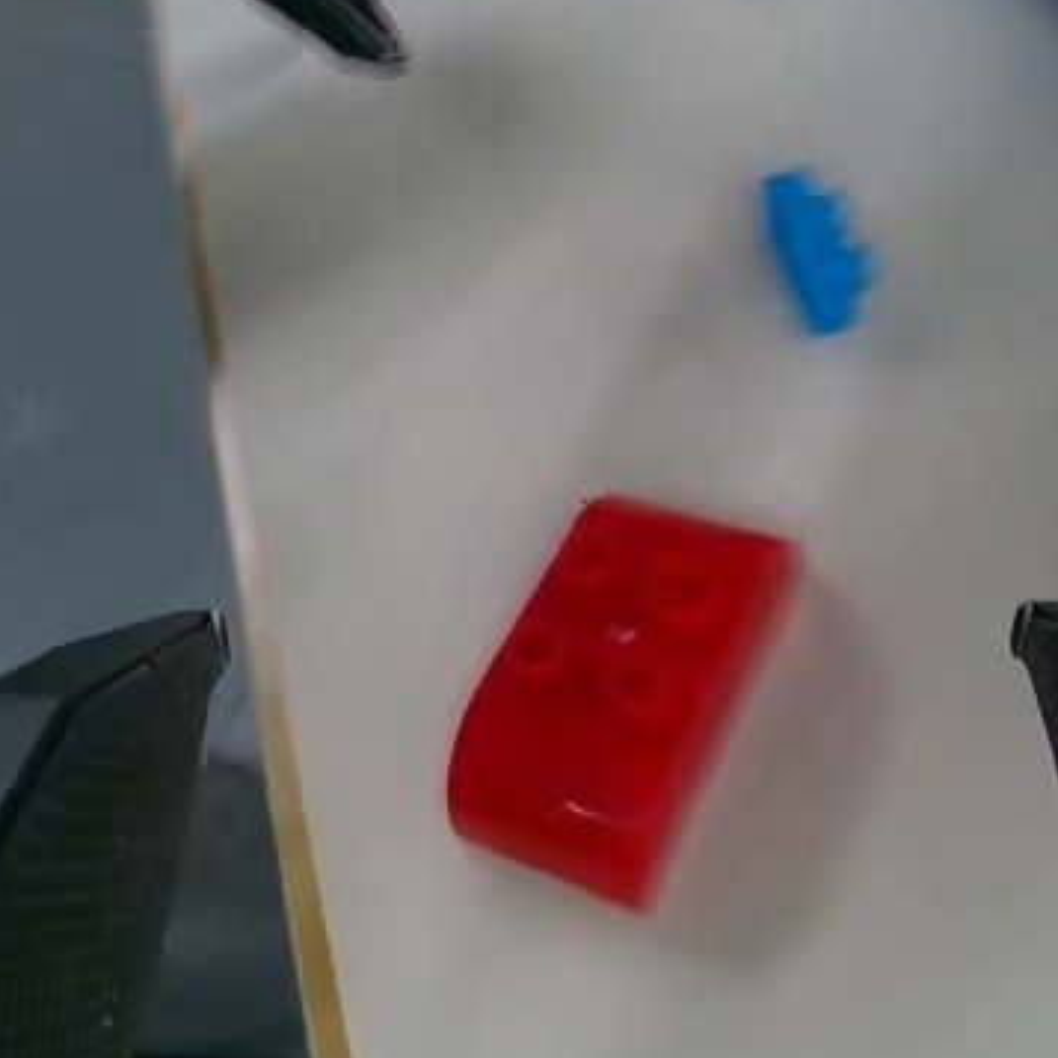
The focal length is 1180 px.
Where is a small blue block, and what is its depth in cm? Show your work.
Position in the image: (828, 268)
Edge pixels: (786, 172), (854, 324)
Apparent size = √((854 − 786)² + (324 − 172)²) = 167 px
Actual size ≈ 3.1 cm
Distance = focal length × actual size / apparent size = 1180 × 3.1 / 167 = 21.9 cm
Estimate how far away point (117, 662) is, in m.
0.084
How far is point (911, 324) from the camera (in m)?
0.219
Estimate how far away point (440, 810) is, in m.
0.186
